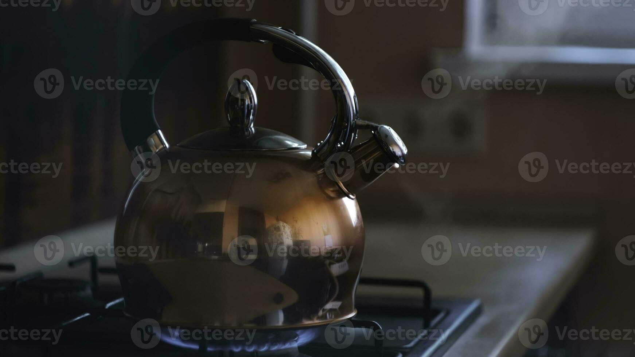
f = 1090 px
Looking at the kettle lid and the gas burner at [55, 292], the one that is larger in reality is the kettle lid.
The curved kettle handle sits 84.6cm from the camera.
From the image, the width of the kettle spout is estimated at 3.0cm.
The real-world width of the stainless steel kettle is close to 22.9cm.
